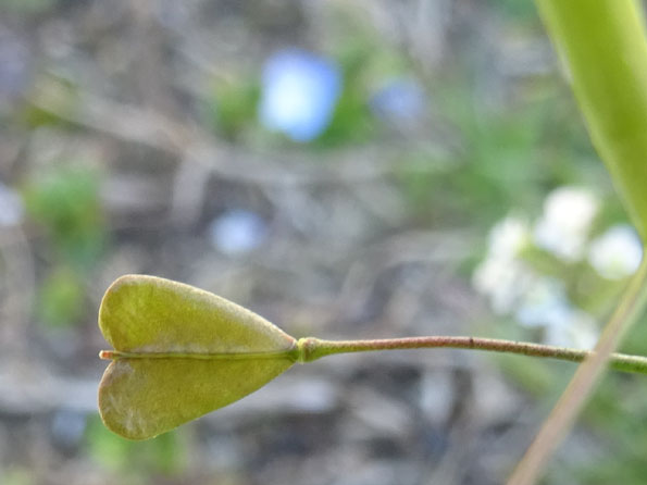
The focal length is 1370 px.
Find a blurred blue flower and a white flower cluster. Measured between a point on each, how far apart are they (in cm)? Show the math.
Blurred blue flower: pixel (299, 94), depth ≈ 13.0 cm
White flower cluster: pixel (564, 246), depth ≈ 9.2 cm
Gap across the image ≈ 2.6 cm
Depth gap = 13.0 - 9.2 = 3.8 cm
Straight-line distance = √(gap across the image² + depth gap²) = √(2.6² + 3.8²) = 4.6 cm
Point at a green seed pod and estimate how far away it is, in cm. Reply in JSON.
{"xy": [179, 353], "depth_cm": 4.7}
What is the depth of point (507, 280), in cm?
9.3
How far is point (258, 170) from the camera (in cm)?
13.6
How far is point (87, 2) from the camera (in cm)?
15.6
